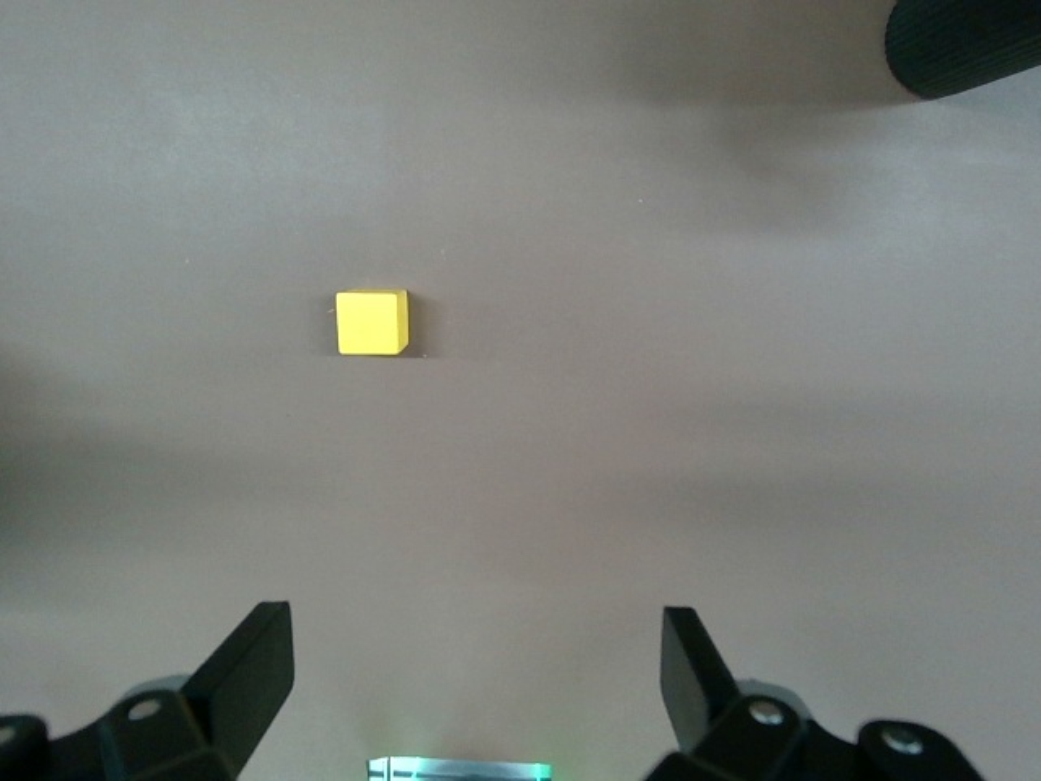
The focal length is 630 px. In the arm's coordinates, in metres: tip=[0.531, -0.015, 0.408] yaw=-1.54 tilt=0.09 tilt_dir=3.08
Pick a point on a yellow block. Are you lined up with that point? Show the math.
Yellow block: at (370, 316)
Going straight down, the gripper lands at: (511, 365)
Gap right in the image ≈ -0.112 m
Gap up in the image ≈ 0.049 m
Image right, in the arm's axes = (cos(yaw), sin(yaw)) = (cos(-1.54), sin(-1.54)) = (0.031, -1.000)
Image up, in the arm's axes = (-sin(yaw), cos(yaw)) = (1.000, 0.031)
Move = gap right × image right + gap up × image up = -0.112 × (0.031, -1.000) + 0.049 × (1.000, 0.031) = (0.046, 0.114) m
Target = tip + move = (0.531, -0.015) + (0.046, 0.114) = (0.577, 0.099) m
Length of the move = √(0.046² + 0.114²) = 0.123 m
Lined up (within 0.02 m)? 0.123 ≥ 0.02, so no
